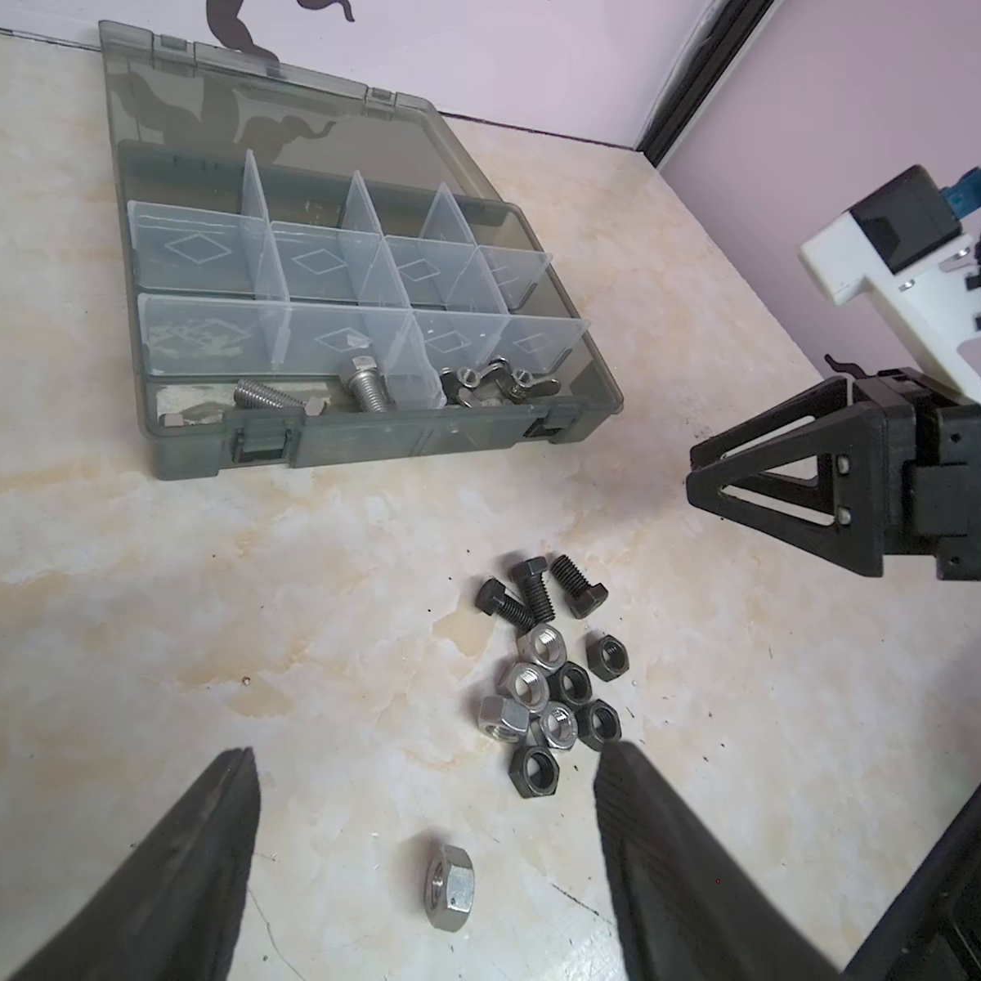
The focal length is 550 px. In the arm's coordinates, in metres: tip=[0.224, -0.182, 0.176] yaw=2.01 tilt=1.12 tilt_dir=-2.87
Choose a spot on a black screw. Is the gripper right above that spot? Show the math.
Black screw: at (586, 598)
Spot straight below the gripper: (276, 849)
Offset right in the picture ≈ 0.157 m
Offset up in the picture ≈ 0.116 m
Picture right, in the arm's axes = (cos(yaw), sin(yaw)) = (cos(2.01), sin(2.01)) = (-0.425, 0.905)
Picture up, in the arm's axes = (-sin(yaw), cos(yaw)) = (-0.905, -0.425)
Move = offset right × picture right + offset up × picture up = 0.157 × (-0.425, 0.905) + 0.116 × (-0.905, -0.425) = (-0.172, 0.093) m
Goal = tip + move = (0.224, -0.182) + (-0.172, 0.093) = (0.052, -0.089) m
Length of the move = √((-0.172)² + 0.093²) = 0.196 m
Lined up (within 0.02 m)? 0.196 ≥ 0.02, so no
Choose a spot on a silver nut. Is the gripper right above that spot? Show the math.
Silver nut: at (450, 873)
Spot straight below the gripper: (276, 849)
Offset right in the picture ≈ 0.067 m
Offset up in the picture ≈ -0.008 m
Picture right, in the arm's axes = (cos(yaw), sin(yaw)) = (cos(2.01), sin(2.01)) = (-0.425, 0.905)
Picture up, in the arm's axes = (-sin(yaw), cos(yaw)) = (-0.905, -0.425)
Move = offset right × picture right + offset up × picture up = 0.067 × (-0.425, 0.905) + (-0.008) × (-0.905, -0.425) = (-0.021, 0.064) m
Goal = tip + move = (0.224, -0.182) + (-0.021, 0.064) = (0.203, -0.118) m
Length of the move = √((-0.021)² + 0.064²) = 0.067 m
Lined up (within 0.02 m)? 0.067 ≥ 0.02, so no
